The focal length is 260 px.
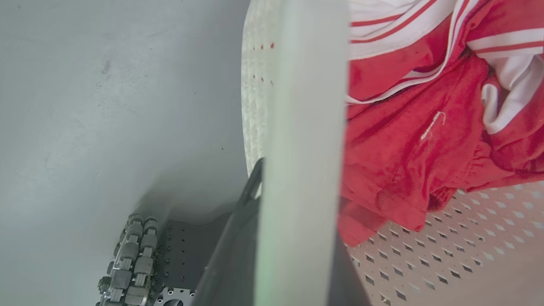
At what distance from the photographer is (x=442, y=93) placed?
0.632ft

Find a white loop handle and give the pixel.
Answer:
(300, 95)

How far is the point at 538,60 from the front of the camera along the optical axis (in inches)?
6.45

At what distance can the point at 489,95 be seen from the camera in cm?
18.7

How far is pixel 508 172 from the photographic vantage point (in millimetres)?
205

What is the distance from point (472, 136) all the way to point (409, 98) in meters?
0.06

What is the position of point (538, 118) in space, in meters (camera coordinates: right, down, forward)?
(0.187, -0.024, 0.167)

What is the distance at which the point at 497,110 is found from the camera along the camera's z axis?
0.608ft

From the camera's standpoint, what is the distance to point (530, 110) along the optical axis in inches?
6.77

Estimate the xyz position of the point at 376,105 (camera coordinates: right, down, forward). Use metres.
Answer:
(0.080, -0.037, 0.199)

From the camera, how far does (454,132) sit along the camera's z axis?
19.8 cm

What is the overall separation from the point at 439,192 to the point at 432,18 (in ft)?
0.46

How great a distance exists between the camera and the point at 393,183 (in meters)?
0.21

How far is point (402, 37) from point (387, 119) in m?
0.06

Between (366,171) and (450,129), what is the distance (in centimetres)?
7.5
